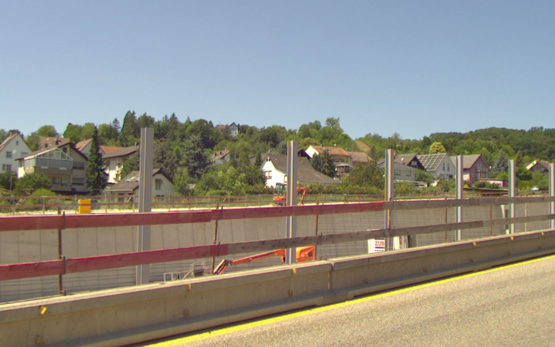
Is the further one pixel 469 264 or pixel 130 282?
pixel 130 282

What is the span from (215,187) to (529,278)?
63.5 m

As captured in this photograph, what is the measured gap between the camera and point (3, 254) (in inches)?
1185

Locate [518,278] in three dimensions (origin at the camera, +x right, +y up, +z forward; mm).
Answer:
(3640, -1543, 8787)

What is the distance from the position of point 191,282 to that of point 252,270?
6.42m

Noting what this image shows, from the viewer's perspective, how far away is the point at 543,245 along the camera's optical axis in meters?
11.8

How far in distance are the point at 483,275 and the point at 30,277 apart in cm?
2835

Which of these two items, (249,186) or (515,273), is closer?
(515,273)

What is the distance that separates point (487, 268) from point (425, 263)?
1788 millimetres

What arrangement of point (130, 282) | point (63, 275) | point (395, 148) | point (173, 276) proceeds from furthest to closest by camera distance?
point (173, 276) > point (130, 282) > point (63, 275) > point (395, 148)

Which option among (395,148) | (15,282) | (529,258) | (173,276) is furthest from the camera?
(173,276)

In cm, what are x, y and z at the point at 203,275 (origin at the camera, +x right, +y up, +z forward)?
(-446, -583, 3246)

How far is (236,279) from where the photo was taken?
40616 mm

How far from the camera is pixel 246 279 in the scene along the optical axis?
41.1 m

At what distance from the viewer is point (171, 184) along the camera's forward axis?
73.9 m

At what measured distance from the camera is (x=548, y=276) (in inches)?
357

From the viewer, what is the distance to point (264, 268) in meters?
36.4

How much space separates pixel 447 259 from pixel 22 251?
2813 cm

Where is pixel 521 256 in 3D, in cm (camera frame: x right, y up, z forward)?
(457, -152, 1089)

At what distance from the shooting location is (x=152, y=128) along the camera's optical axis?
1286 centimetres

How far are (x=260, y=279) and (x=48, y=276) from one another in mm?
14582

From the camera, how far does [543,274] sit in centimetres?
934

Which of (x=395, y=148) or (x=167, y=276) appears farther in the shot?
(x=167, y=276)
